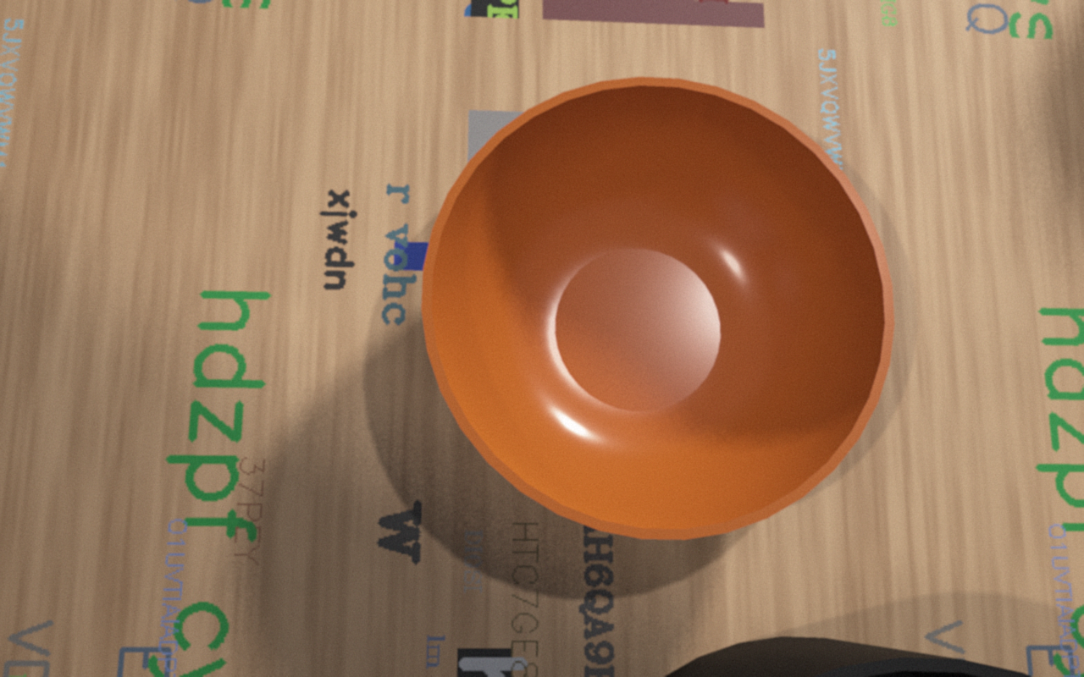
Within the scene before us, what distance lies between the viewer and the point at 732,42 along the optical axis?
1.224 ft

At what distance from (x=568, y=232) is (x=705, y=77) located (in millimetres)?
82

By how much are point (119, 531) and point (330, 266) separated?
0.358 ft

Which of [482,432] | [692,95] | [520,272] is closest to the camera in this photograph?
[482,432]

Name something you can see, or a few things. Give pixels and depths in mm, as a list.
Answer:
- bowl (657, 308): 346 mm

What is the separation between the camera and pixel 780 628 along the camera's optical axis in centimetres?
33.0

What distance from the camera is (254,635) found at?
31.8 centimetres

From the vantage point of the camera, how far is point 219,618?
319 mm

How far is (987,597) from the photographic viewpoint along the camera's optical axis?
33.7cm

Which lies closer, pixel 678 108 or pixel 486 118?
pixel 678 108

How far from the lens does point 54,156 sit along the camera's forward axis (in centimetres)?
34.7

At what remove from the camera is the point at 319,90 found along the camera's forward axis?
0.358 metres

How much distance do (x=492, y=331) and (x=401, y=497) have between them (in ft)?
0.204

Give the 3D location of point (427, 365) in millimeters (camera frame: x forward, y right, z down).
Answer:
(340, -39, 9)

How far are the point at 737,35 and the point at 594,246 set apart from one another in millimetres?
101

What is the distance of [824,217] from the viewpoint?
32.4 centimetres

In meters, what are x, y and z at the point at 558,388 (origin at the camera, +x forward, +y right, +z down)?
(0.337, 0.006, 0.017)

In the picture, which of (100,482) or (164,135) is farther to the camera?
(164,135)
